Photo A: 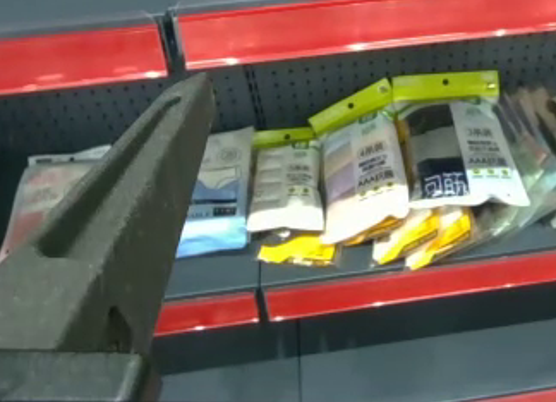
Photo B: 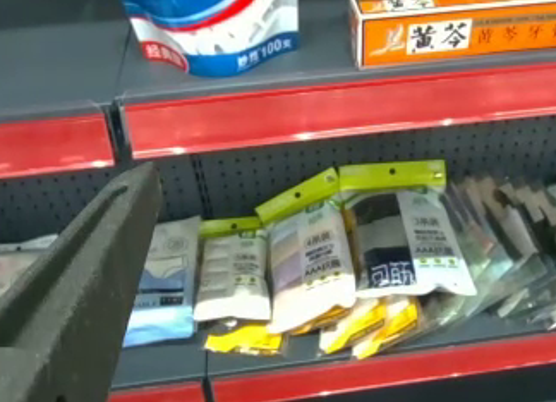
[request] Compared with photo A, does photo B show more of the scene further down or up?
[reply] up
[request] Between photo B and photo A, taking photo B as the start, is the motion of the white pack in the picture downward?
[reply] no
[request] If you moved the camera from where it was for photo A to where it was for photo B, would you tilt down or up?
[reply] up
